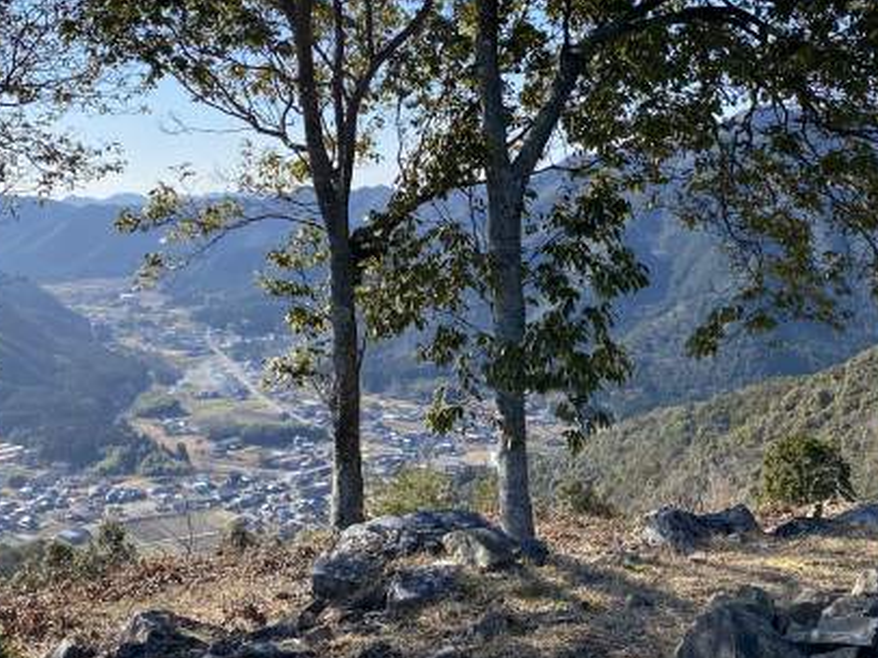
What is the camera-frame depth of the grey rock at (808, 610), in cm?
636.3
